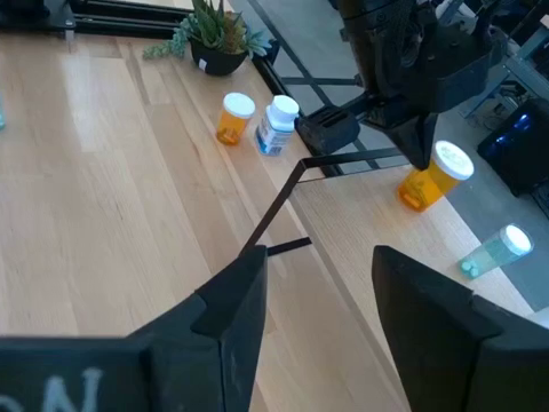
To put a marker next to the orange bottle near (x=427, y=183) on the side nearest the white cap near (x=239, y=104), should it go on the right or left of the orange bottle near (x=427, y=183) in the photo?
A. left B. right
A.
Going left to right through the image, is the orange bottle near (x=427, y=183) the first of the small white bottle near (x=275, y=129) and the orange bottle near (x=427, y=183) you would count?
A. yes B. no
B.
